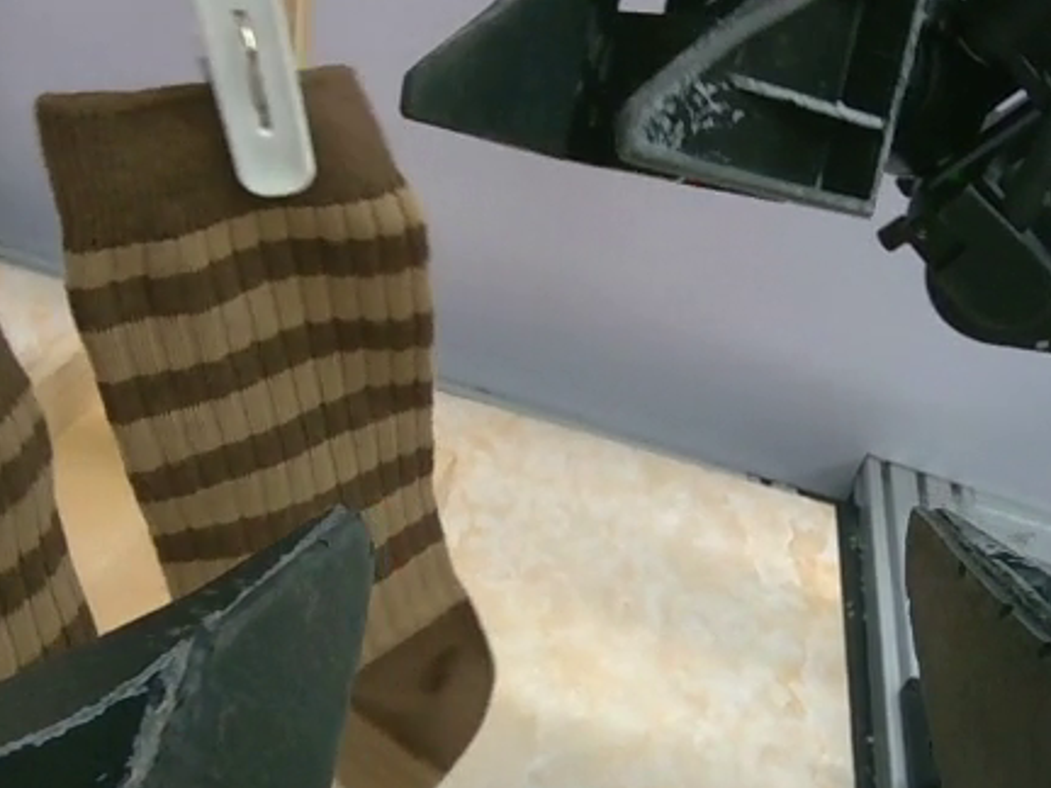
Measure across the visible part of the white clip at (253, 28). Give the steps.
Actual size ≈ 1.5 cm
Edge pixels: (203, 40), (286, 21)
Size in pixels = √((286 - 203)² + (40 - 21)²) = 85 px
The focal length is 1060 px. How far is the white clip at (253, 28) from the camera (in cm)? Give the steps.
Depth = focal length × actual size / size in pixels = 1060 × 1.5 / 85 = 18.7 cm
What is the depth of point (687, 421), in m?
0.834
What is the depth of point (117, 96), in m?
0.197
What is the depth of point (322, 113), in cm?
21.6
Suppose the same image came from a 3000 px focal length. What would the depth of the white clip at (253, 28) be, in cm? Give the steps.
Depth = focal length × actual size / size in pixels = 3000 × 1.5 / 85 = 52.9 cm
